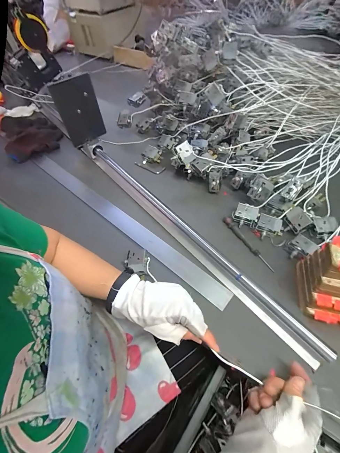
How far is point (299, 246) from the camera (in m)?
0.405
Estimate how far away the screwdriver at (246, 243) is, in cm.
44.3
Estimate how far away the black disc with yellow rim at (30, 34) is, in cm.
72.1
